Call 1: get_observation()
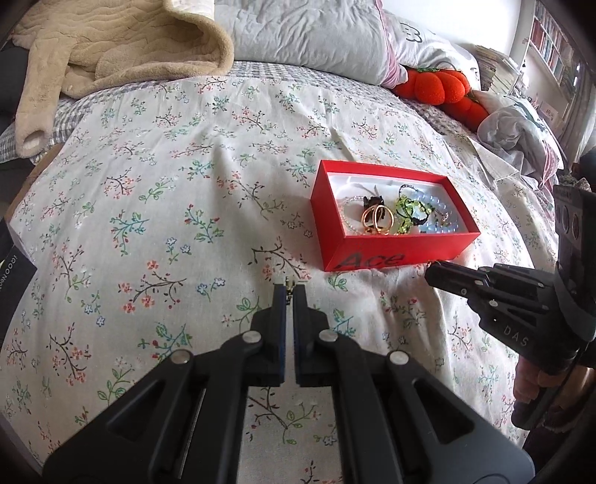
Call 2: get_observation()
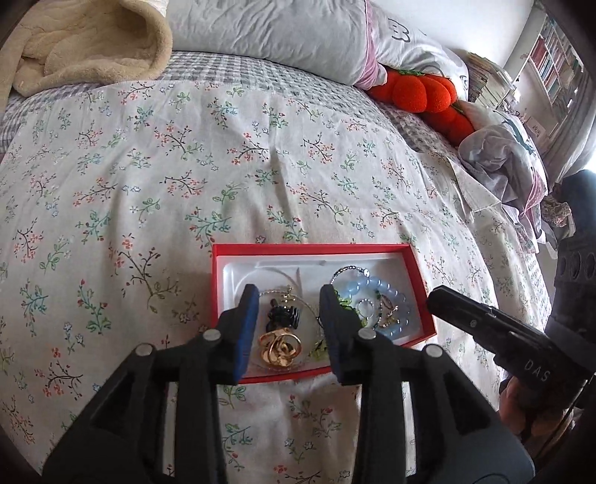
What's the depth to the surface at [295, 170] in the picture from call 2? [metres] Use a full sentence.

The image puts the surface at [295, 170] in the picture from call 2 at a depth of 0.304 meters.

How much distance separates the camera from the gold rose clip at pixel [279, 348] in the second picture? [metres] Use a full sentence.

The z-distance from the camera to the gold rose clip at pixel [279, 348] in the second picture is 0.125 meters.

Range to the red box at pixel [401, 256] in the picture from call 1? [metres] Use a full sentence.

The camera is separated from the red box at pixel [401, 256] in the picture from call 1 by 0.199 meters.

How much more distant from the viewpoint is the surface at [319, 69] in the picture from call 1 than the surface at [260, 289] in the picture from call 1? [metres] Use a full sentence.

Measured from the camera, the surface at [319, 69] in the picture from call 1 sits behind the surface at [260, 289] in the picture from call 1 by 0.409 meters.

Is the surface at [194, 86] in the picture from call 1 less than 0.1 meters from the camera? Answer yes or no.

no

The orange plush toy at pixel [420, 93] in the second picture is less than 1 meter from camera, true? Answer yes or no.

yes

